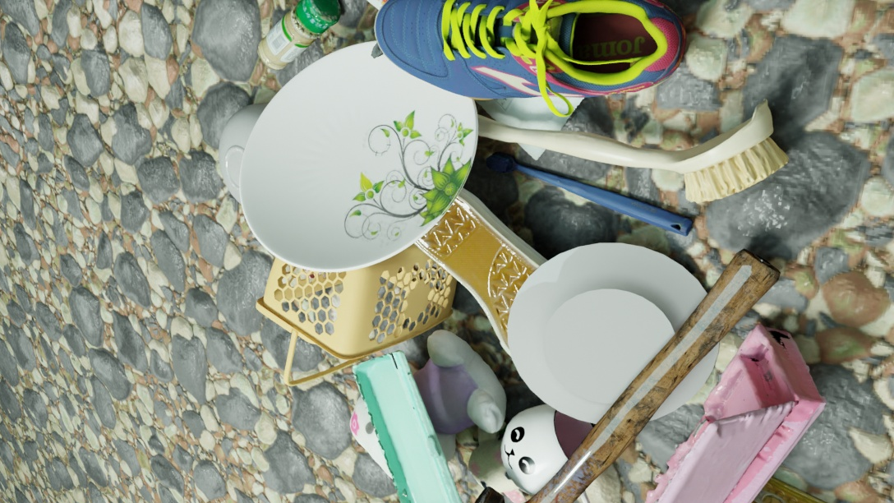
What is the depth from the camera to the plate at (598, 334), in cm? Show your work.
Edge pixels: (508, 346), (717, 346)
Physical size across the view ~ 17.8 cm
Size in pixels = 717 - 508 = 209 px
Focal length ~ 750 px
Distance from the camera = focal length * physical size / size in pixels = 750 * 17.8 / 209 = 63.9 cm
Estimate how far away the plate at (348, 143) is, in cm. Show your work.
Edge pixels: (259, 242), (470, 98)
Physical size across the view ~ 22.9 cm
Size in pixels = sqrt((470 - 259)**2 + (242 - 98)**2) = 255 px
Distance from the camera = focal length * physical size / size in pixels = 750 * 22.9 / 255 = 67.4 cm
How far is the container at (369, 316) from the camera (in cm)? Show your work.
Edge pixels: (277, 325), (440, 266)
Physical size across the view ~ 17.3 cm
Size in pixels = sqrt((440 - 277)**2 + (325 - 266)**2) = 173 px
Distance from the camera = focal length * physical size / size in pixels = 750 * 17.3 / 173 = 75.0 cm
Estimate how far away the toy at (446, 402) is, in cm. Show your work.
Edge pixels: (375, 462), (486, 363)
Physical size across the view ~ 16.2 cm
Size in pixels = sqrt((486 - 375)**2 + (462 - 363)**2) = 149 px
Distance from the camera = focal length * physical size / size in pixels = 750 * 16.2 / 149 = 81.5 cm
